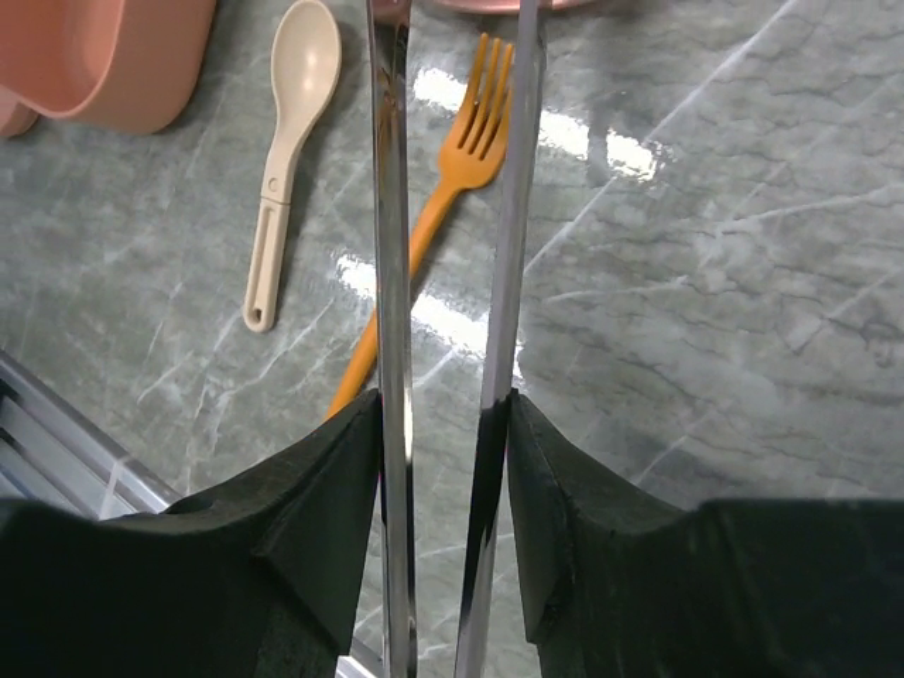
Do I correct left or right to get aligned with the pink tray at <115, 64>? Tell me briefly.
=> My answer: left.
If the end effector travels 2 inches straight along where it's pointed, does it stop short of the beige spoon at <305, 60>?
=> yes
What's the distance from my viewpoint to the pink tray at <115, 64> (inches)? Roughly is fine. Answer in a sentence.
=> It's roughly 8 inches from the lens.
